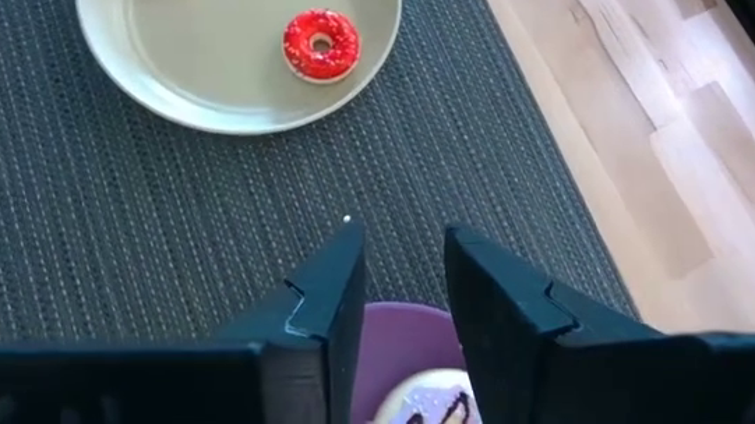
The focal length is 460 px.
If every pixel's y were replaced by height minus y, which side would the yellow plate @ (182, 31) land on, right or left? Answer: left
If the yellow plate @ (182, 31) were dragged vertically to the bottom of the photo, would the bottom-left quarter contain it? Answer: yes
